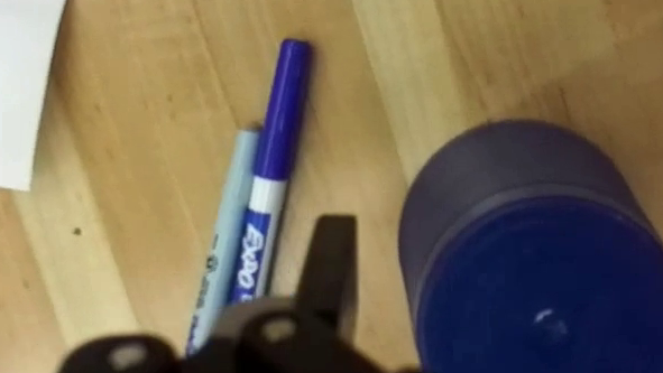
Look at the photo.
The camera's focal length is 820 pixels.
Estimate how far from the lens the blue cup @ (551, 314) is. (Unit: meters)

0.179

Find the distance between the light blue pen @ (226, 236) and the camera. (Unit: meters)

0.280

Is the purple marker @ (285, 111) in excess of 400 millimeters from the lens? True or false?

False.

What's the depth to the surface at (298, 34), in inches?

10.9

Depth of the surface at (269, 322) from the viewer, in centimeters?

11.6

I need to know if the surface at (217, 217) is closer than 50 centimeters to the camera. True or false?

True.

